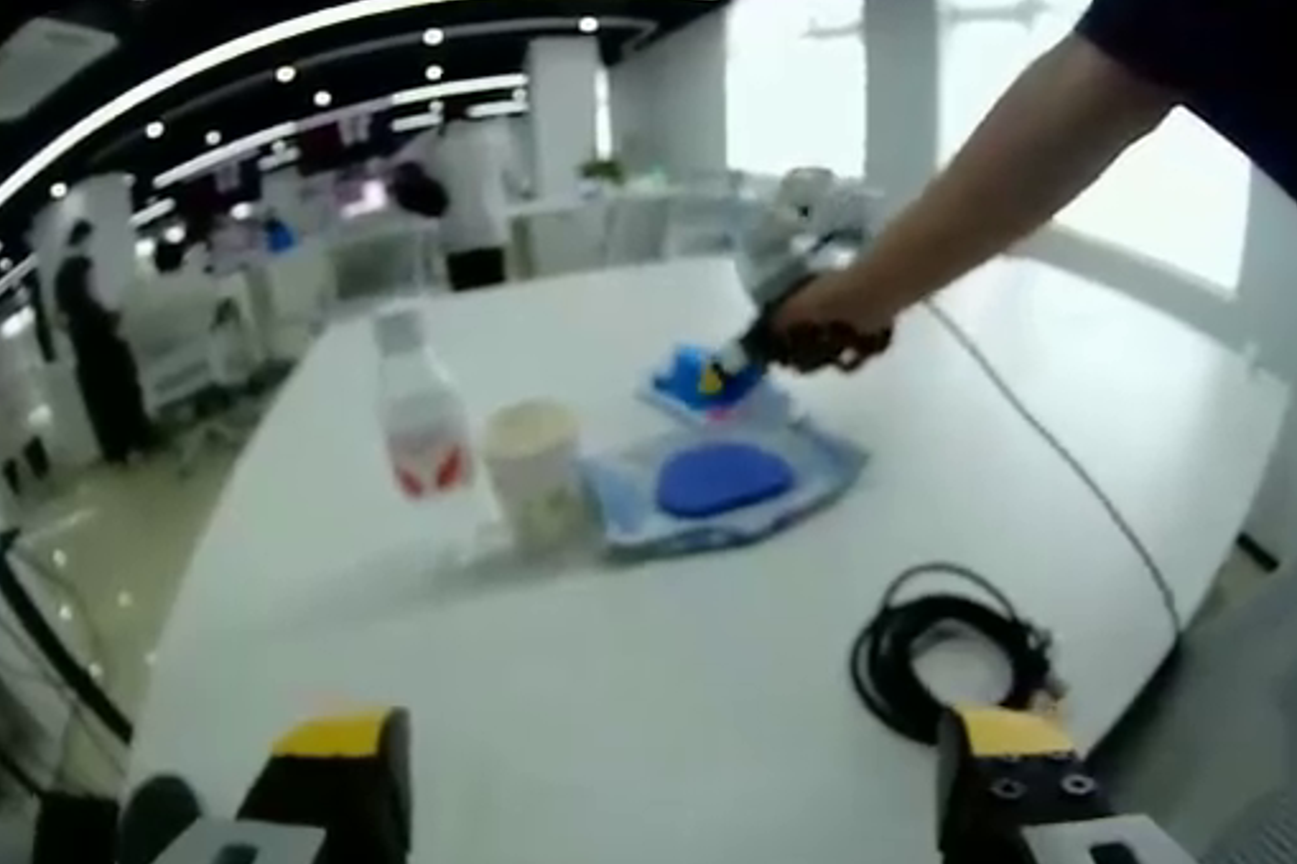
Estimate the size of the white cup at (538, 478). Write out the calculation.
True span ≈ 10.0 cm
Endpoints: (520, 403), (555, 544)
Span in pixels = √((555 − 520)² + (544 − 403)²) = 145 px
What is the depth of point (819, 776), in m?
0.222
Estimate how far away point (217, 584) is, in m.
0.325
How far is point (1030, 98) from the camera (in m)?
0.211
